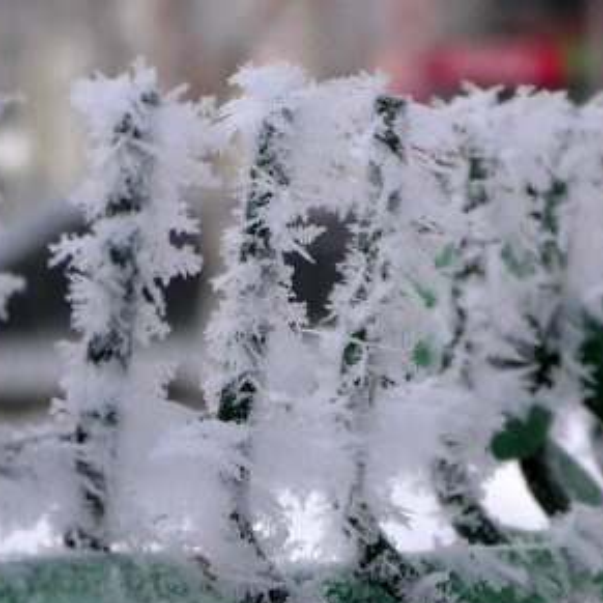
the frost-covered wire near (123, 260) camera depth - 0.643 m
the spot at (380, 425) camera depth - 0.701 m
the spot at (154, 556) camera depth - 0.649 m
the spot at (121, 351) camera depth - 0.649 m
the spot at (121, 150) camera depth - 0.638 m
